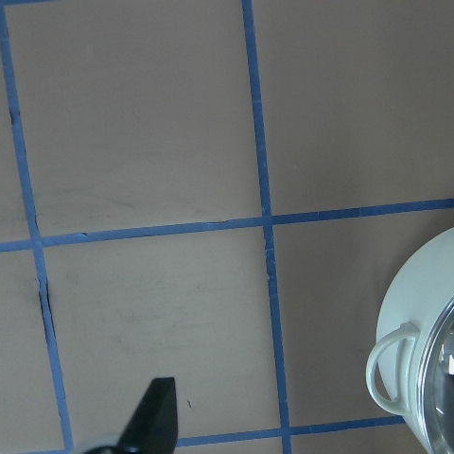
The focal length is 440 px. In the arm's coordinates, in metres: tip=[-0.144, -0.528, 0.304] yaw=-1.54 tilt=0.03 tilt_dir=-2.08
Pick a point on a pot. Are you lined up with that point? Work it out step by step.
Pot: at (430, 294)
Where the gripper would land: (277, 248)
Error right in the image ≈ 0.123 m
Error up in the image ≈ -0.024 m
Image right, in the arm's axes = (cos(yaw), sin(yaw)) = (cos(-1.54), sin(-1.54)) = (0.031, -1.000)
Image up, in the arm's axes = (-sin(yaw), cos(yaw)) = (1.000, 0.031)
Move = error right · image right + error up · image up = 0.123 · (0.031, -1.000) + (-0.024) · (1.000, 0.031) = (-0.020, -0.124) m
New position = tip + move = (-0.144, -0.528) + (-0.020, -0.124) = (-0.164, -0.652) m
Length of the move = √((-0.020)² + (-0.124)²) = 0.126 m
Lined up (within 0.02 m)? 0.126 ≥ 0.02, so no
